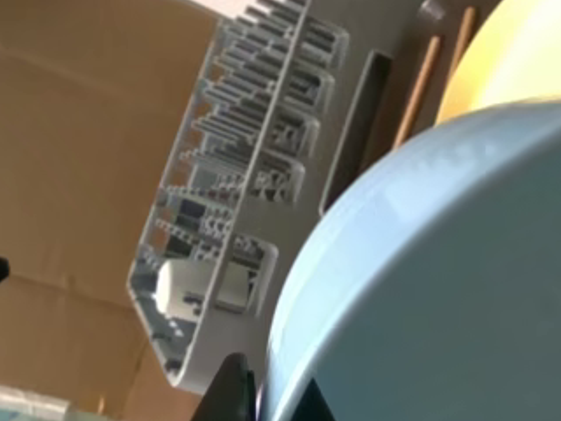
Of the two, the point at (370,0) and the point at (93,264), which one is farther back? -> The point at (93,264)
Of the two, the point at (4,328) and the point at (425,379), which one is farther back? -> The point at (4,328)
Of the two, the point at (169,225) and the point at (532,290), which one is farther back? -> The point at (169,225)
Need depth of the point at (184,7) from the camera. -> 109.4 cm
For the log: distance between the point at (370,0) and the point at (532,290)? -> 40.4 cm
